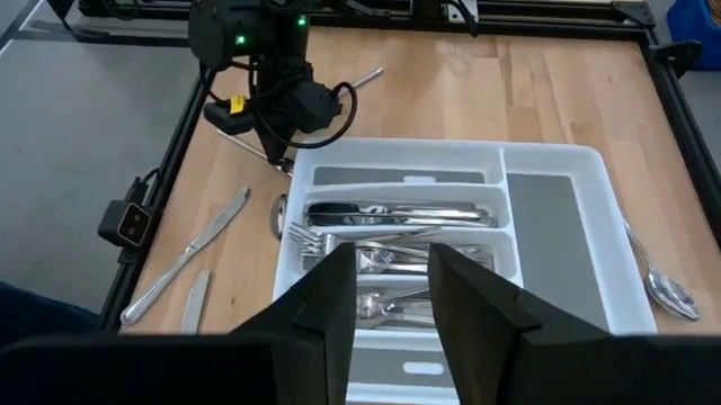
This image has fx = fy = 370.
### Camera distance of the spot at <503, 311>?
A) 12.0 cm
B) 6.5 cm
B)

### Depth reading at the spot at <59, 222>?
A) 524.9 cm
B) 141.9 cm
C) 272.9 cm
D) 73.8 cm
B)

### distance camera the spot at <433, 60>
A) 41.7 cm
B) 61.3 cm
B)

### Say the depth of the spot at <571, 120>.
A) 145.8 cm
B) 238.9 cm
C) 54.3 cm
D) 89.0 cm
C)

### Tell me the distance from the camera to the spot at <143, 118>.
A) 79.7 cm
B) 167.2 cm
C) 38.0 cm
B)

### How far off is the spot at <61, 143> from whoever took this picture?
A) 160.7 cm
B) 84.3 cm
A)

